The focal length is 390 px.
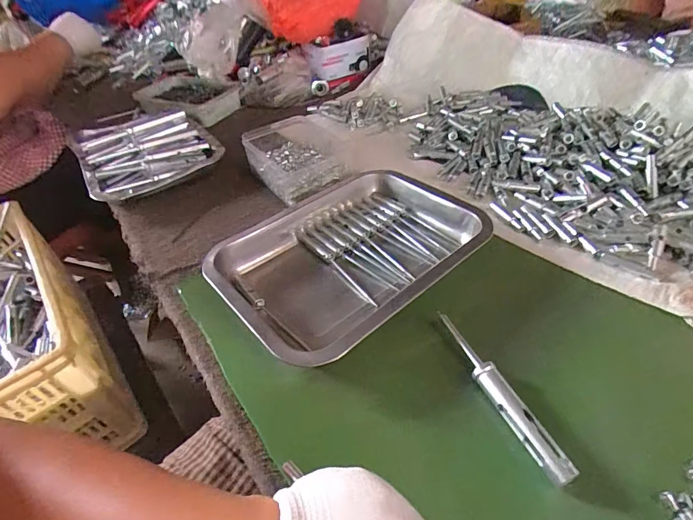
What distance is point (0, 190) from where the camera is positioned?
0.81 m

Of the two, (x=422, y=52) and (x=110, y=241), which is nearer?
(x=422, y=52)

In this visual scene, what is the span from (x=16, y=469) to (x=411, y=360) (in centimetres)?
26.5

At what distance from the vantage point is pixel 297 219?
0.45 m

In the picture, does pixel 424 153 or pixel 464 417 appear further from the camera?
pixel 424 153

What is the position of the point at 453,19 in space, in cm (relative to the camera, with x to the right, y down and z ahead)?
(19.2, -43.4, 70.6)

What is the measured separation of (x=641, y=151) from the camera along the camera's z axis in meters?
0.47

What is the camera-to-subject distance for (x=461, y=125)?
22.48 inches

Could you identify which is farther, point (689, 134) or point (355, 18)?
point (355, 18)

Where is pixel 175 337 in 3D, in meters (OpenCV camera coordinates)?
(-0.447, 0.202, 1.024)

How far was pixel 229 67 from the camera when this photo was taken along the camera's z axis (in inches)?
29.47

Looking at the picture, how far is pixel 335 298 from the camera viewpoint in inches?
14.92

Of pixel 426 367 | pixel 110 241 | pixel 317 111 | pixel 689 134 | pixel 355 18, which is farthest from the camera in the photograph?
pixel 110 241

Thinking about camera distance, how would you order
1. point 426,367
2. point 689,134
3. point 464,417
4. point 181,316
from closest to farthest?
point 464,417
point 426,367
point 181,316
point 689,134

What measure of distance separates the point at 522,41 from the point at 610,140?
0.29m

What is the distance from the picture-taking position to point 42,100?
0.87 meters

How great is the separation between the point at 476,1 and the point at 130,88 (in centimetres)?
84.7

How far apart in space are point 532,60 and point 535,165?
0.30 meters

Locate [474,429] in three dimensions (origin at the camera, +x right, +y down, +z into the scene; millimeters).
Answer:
(93, 123, 284)

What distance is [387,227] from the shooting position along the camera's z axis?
451 millimetres

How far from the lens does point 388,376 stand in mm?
317

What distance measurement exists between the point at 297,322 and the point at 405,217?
18.4cm

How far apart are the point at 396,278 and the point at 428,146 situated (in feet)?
0.84
